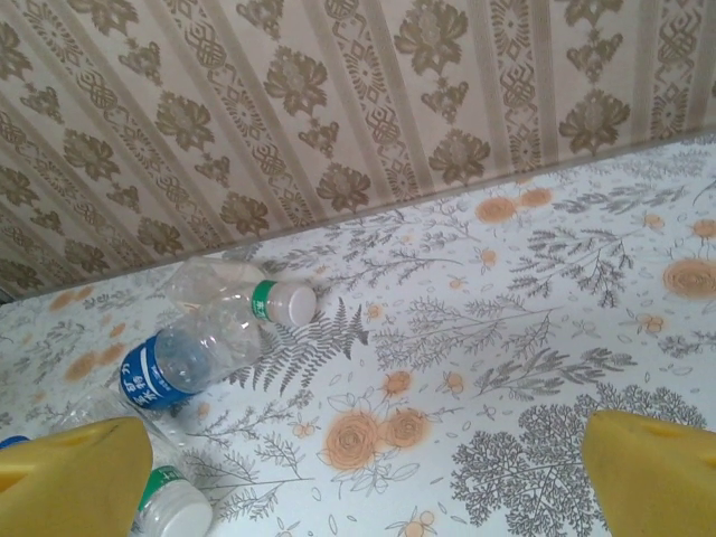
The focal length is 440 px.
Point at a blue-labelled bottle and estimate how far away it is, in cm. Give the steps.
Pixel: (213, 341)
Edges: (128, 395), (304, 285)
Size in the image = √((304 - 128)² + (395 - 285)²) = 208 px
Real size ≈ 18.2 cm
Depth = focal length · real size / size in the image = 440 · 18.2 / 208 = 38.5 cm
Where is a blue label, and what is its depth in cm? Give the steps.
Pixel: (145, 386)
Edges: (131, 350), (166, 407)
Size in the image = √((166 - 131)² + (407 - 350)²) = 67 px
Real size ≈ 6.0 cm
Depth = focal length · real size / size in the image = 440 · 6.0 / 67 = 39.4 cm
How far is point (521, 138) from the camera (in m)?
0.474
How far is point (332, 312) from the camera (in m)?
0.427
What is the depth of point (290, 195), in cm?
55.1
